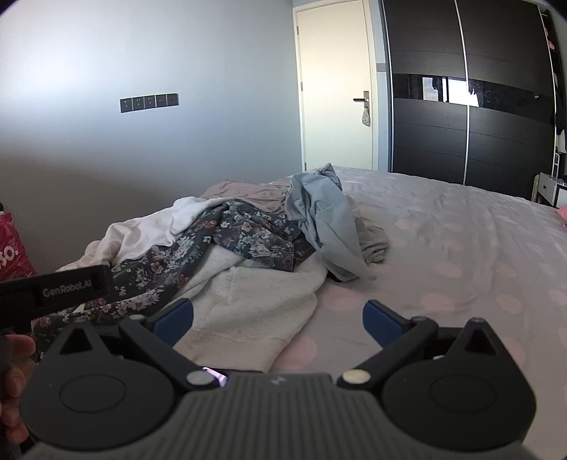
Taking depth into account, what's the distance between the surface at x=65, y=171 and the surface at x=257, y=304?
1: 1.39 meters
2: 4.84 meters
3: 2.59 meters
1

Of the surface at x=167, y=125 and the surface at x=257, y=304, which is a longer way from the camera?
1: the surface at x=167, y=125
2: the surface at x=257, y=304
1

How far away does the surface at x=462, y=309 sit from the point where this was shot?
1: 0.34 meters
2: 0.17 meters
1

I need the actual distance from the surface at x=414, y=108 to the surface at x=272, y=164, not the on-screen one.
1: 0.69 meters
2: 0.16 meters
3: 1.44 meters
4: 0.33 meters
3

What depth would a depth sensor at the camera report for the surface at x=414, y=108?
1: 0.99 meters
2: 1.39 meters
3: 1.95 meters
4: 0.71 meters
3

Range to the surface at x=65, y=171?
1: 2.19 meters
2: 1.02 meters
2

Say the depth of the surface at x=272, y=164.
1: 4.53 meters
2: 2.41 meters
2

